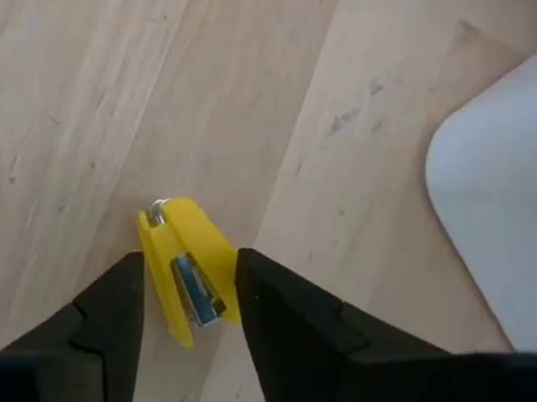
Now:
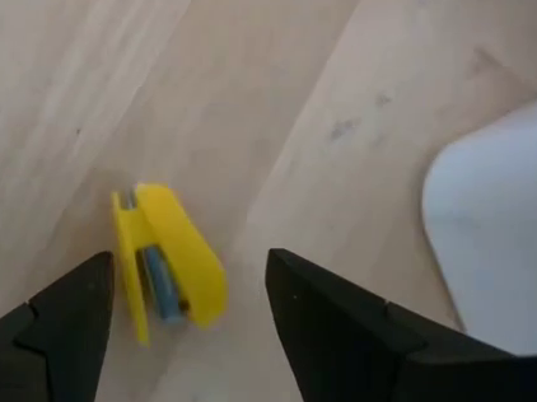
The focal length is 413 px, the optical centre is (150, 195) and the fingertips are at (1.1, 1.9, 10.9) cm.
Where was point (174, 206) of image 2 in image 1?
[199, 215]
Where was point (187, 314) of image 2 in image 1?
[223, 315]
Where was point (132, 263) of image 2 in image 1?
[168, 274]
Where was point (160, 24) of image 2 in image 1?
[156, 46]
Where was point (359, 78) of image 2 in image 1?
[351, 69]
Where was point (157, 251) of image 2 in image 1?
[187, 259]
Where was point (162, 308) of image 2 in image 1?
[200, 313]
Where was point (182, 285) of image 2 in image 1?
[214, 288]
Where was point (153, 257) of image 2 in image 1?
[185, 265]
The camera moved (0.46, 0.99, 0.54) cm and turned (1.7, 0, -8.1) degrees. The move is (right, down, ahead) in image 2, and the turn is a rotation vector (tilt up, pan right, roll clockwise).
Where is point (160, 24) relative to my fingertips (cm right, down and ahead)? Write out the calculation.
Match in image 1: (156, 46)
Lens distortion: small
Without the rotation = (156, 46) rotated by (-1.7, 0, 8.1) degrees = (176, 62)
Disparity in y = 62 - 24 = 38 px
Pixels from centre = 62 - 195 = -133 px
Depth = (focal length * move down - pixels from centre * move ahead) / disparity = (413 * 0.99 - (-133) * 0.54) / 38 = (408.87 - (-71.82)) / 38 = 480.69 / 38 = 12.6 cm
Right of the camera = (x - centre x) * depth / focal length = (160 - 150) * 12.6 / 413 = 0.3 cm
Down from the camera = (y - centre y) * depth / focal length = (24 - 195) * 12.6 / 413 = -5.2 cm
From the fingertips = (right, down, depth) - fingertips = (0.3, -5.2, 12.6) - (1.1, 1.9, 10.9) = (-0.8, -7.1, 1.7) cm
Is that point where the fingertips would close? no
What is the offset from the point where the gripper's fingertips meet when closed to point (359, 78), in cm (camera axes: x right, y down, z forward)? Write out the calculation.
Match in image 1: (351, 69)
Lens distortion: small
Without the rotation = (351, 69) rotated by (-1.7, 0, 8.1) degrees = (364, 111)
Disparity in y = 111 - 78 = 33 px
Pixels from centre = 111 - 195 = -84 px
Depth = (focal length * move down - pixels from centre * move ahead) / disparity = (413 * 0.99 - (-84) * 0.54) / 33 = (408.87 - (-45.36)) / 33 = 454.23 / 33 = 13.8 cm
Right of the camera = (x - centre x) * depth / focal length = (359 - 150) * 13.8 / 413 = 7.0 cm
Down from the camera = (y - centre y) * depth / focal length = (78 - 195) * 13.8 / 413 = -3.9 cm
From the fingertips = (right, down, depth) - fingertips = (7.0, -3.9, 13.8) - (1.1, 1.9, 10.9) = (5.9, -5.8, 2.9) cm
Is that point where the fingertips would close? no
